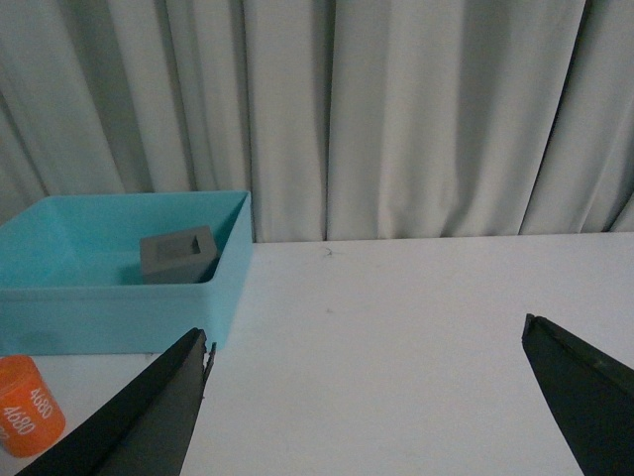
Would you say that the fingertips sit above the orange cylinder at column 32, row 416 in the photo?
yes
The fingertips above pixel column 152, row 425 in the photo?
yes
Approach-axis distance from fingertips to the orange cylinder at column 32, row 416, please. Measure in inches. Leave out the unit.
5.4
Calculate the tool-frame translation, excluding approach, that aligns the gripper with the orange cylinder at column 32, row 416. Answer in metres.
left 0.252, down 0.226
